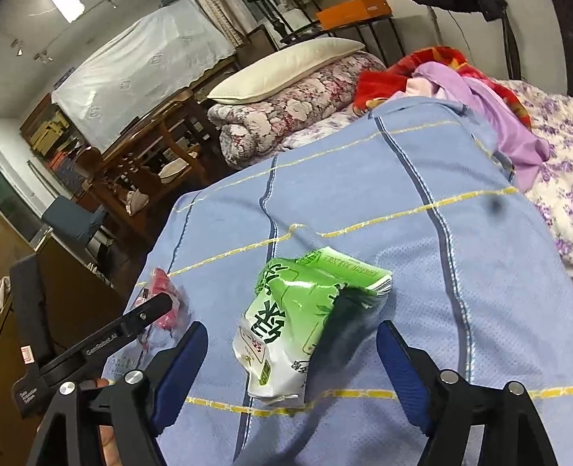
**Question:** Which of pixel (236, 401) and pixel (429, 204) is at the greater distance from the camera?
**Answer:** Pixel (429, 204).

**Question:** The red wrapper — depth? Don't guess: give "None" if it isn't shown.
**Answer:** 24.3 cm.

